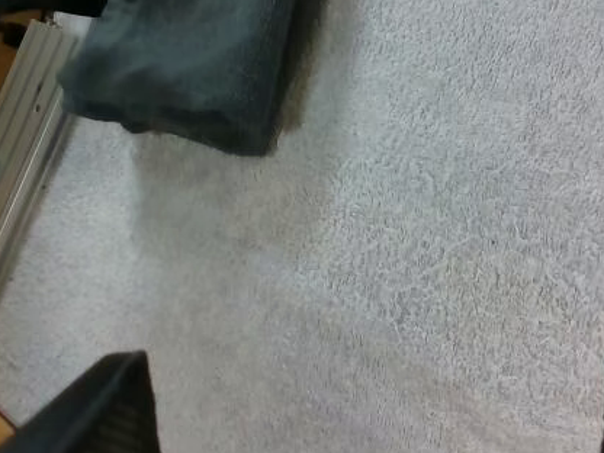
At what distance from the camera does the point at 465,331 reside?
0.40m

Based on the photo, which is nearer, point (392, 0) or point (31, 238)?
point (392, 0)

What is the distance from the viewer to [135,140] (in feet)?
1.90

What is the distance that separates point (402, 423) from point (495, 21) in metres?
0.20

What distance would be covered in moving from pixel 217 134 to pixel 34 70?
0.778 feet

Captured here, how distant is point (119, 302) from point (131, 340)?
2.8 centimetres

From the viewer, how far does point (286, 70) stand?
50.7cm

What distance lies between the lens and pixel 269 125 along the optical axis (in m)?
0.50

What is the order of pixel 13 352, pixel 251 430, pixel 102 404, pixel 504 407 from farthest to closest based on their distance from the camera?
pixel 13 352 → pixel 251 430 → pixel 504 407 → pixel 102 404

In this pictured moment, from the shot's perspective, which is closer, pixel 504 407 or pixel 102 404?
pixel 102 404

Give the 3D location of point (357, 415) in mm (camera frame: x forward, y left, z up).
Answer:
(424, -27, -91)

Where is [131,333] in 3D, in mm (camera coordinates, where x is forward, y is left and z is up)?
(541, 103, -65)

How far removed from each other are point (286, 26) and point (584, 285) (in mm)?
216

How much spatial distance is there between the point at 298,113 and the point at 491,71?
0.12 m

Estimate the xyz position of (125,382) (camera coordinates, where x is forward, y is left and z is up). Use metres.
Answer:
(0.106, 0.021, -0.018)

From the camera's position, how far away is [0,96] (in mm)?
690

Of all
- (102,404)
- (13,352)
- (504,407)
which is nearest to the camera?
(102,404)

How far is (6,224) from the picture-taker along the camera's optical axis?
644 millimetres

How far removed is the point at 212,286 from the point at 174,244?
45 mm

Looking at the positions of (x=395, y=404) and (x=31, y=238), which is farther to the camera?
(x=31, y=238)

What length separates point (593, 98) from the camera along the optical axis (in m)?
0.38

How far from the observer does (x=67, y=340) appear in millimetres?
577

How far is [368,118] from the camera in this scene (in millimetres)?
462
